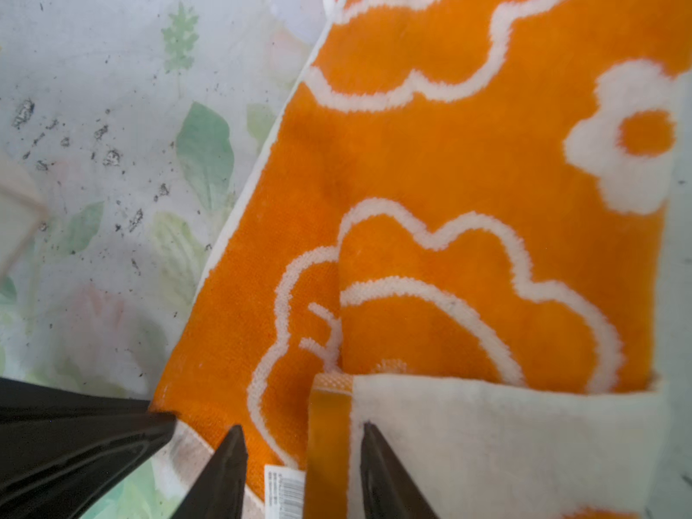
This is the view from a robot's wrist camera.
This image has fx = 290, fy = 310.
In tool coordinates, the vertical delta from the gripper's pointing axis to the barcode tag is four centimetres down.
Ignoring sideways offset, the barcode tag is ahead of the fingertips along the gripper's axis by one centimetre.
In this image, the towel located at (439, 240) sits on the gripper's right.
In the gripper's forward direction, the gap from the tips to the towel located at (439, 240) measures four centimetres.
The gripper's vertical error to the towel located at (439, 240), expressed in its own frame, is five centimetres up.
